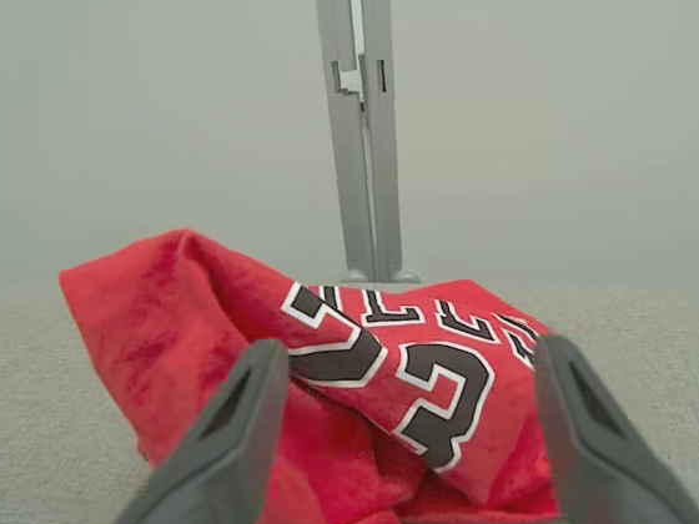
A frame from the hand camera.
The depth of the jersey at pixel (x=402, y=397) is 22.4 cm.
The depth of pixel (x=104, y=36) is 75.3 cm.
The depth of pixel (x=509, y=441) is 24.2 cm.
